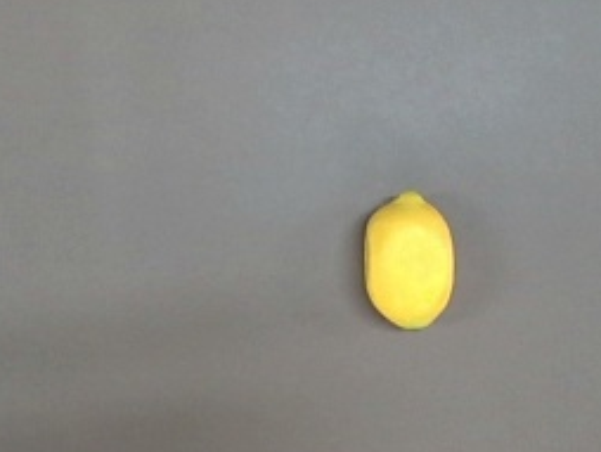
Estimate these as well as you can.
Can u tell how long the lemon is
[inches] Roughly is fine. 4
Planning a pinch grasp: is the lemon narrower than the 1 in finger gap? (Y/N) N
